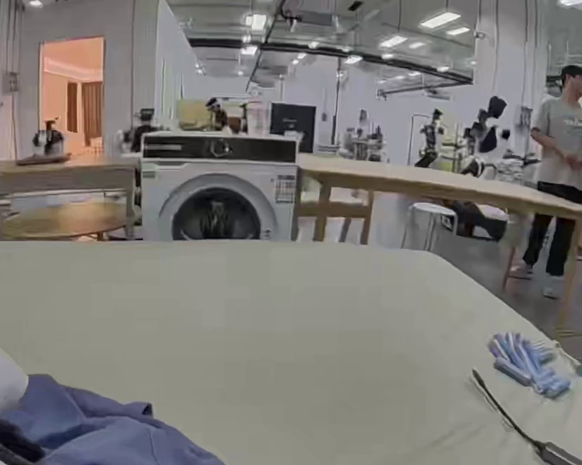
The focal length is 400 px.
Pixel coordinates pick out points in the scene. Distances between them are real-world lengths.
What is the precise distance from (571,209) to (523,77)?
5.220m

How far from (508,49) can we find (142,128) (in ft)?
19.351

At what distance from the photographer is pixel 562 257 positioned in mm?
2702

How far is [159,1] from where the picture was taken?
214.73 inches

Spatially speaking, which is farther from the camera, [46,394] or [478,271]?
[478,271]

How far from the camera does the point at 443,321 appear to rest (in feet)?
2.328

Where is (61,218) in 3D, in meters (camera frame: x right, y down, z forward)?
(-1.136, -0.104, 1.767)

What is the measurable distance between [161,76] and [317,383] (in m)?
6.660

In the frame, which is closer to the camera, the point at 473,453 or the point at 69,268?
the point at 473,453

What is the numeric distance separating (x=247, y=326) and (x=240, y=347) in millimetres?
66

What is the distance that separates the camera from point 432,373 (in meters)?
0.526

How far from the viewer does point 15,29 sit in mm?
4814

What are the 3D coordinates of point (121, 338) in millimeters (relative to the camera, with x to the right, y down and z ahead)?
(-249, 152, 531)

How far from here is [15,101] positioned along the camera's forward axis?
516.5cm

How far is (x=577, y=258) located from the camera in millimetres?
1922

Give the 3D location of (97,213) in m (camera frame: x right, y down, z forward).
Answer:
(-0.992, -0.123, 1.900)

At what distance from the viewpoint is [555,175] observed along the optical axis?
2702 mm

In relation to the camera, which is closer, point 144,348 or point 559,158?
point 144,348

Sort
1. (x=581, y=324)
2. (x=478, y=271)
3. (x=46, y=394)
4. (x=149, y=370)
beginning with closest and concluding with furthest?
(x=46, y=394) < (x=149, y=370) < (x=581, y=324) < (x=478, y=271)

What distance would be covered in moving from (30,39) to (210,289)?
6768 millimetres

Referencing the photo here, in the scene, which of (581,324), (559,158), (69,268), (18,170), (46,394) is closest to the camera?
(46,394)

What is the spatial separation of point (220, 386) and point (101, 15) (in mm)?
6698

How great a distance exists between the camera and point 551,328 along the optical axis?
2096mm
